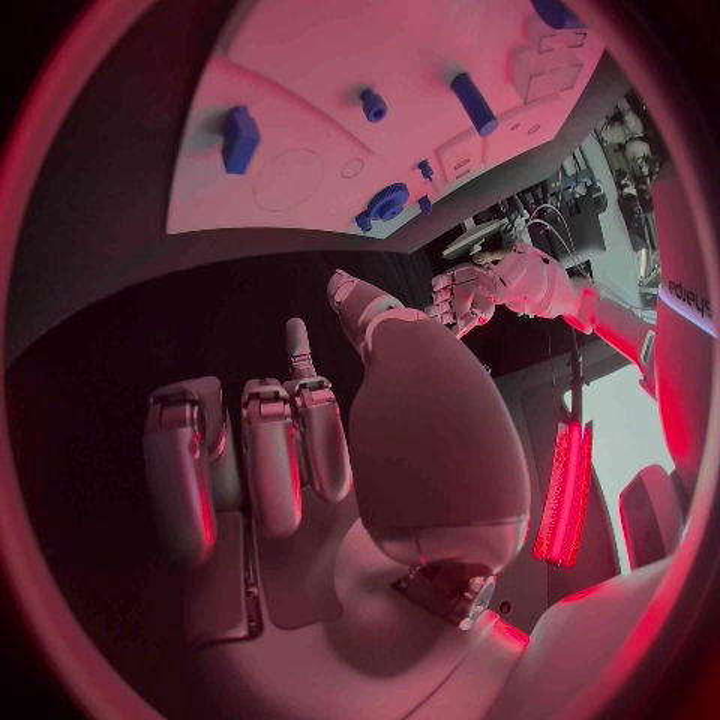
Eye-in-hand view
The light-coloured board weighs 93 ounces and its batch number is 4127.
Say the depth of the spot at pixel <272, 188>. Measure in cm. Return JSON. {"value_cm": 14}
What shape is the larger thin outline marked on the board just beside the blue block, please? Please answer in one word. Circle
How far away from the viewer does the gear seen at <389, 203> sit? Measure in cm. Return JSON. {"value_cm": 24}
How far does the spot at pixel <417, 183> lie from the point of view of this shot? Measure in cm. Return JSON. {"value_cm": 24}
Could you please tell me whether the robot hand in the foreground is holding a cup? No, it isn't.
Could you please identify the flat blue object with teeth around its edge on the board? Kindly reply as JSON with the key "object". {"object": "gear"}
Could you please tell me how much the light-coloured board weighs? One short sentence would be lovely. The light-coloured board weighs 93 ounces.
